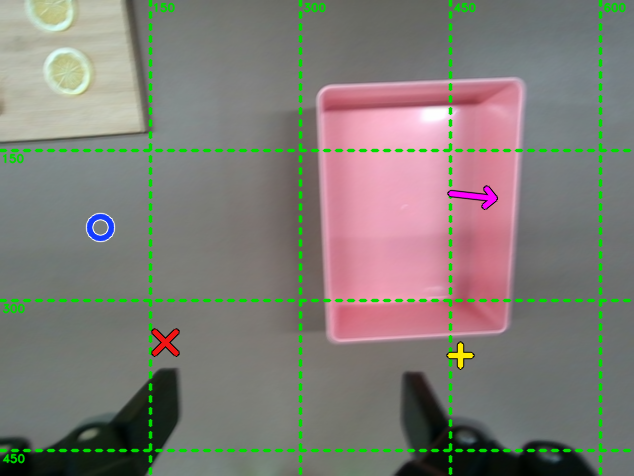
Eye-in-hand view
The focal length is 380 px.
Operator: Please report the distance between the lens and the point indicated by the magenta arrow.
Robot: 51.6 cm
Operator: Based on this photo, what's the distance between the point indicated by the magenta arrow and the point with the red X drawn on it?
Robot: 53.8 cm
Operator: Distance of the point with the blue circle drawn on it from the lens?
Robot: 56.8 cm
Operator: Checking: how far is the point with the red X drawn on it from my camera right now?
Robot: 60.9 cm
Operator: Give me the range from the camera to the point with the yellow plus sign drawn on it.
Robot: 62.4 cm
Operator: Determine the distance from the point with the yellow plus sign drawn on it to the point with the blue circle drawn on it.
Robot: 59.7 cm
